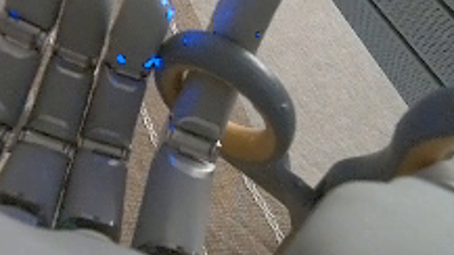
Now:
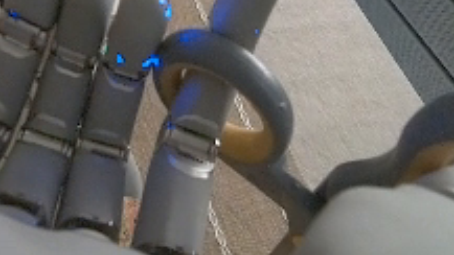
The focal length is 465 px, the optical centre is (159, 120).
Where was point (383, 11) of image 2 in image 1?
out of view
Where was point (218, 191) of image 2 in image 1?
hidden
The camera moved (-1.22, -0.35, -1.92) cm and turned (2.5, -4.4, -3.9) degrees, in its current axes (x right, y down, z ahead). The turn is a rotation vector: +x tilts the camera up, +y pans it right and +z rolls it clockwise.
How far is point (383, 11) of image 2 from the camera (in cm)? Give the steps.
Match in image 1: out of view, so can't triangulate
Estimated depth ≈ 192.7 cm
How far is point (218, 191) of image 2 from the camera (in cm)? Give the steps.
Match in image 1: hidden, so can't triangulate
Estimated depth ≈ 70.3 cm
